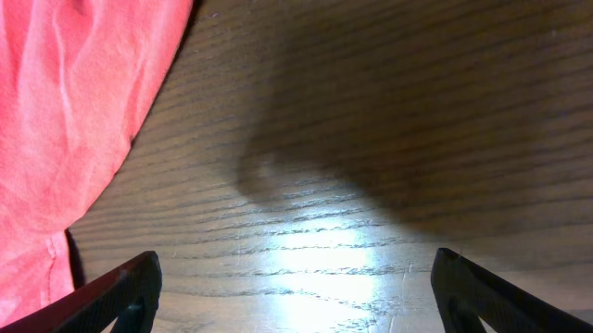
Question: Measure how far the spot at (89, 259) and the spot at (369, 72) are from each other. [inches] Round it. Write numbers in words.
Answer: seven inches

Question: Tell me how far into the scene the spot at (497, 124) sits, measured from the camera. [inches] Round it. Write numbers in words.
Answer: four inches

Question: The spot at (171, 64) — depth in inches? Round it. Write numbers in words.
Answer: five inches

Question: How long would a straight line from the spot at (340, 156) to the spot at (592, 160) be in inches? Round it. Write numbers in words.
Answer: three inches

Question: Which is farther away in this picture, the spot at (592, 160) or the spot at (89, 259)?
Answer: the spot at (89, 259)

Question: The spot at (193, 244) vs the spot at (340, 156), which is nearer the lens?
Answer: the spot at (340, 156)

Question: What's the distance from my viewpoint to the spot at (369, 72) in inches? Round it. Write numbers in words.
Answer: four inches

